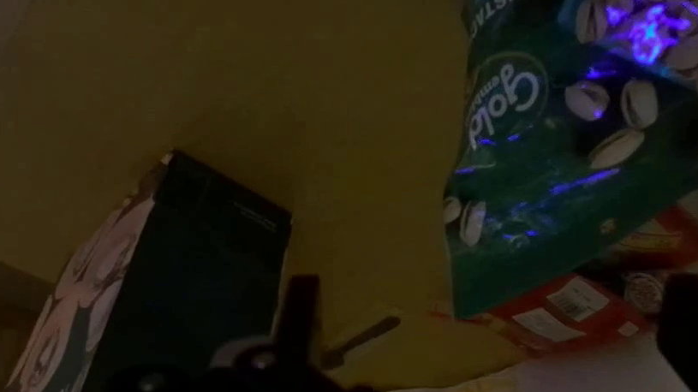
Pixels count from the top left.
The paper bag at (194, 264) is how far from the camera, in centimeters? 42.1
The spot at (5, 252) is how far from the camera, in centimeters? 58.1
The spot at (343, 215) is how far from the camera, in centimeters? 50.6
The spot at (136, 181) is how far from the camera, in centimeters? 49.5
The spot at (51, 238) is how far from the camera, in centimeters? 55.9
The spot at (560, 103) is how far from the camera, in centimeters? 25.2
